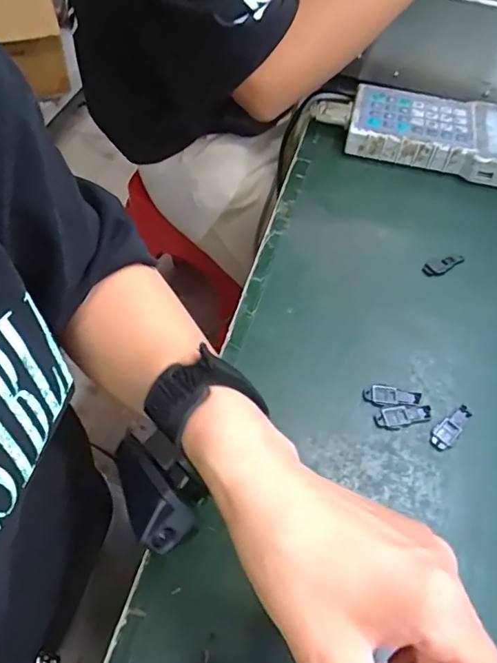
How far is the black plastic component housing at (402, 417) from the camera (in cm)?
35.0
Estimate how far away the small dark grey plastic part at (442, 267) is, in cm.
43.6
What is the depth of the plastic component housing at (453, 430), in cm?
34.7
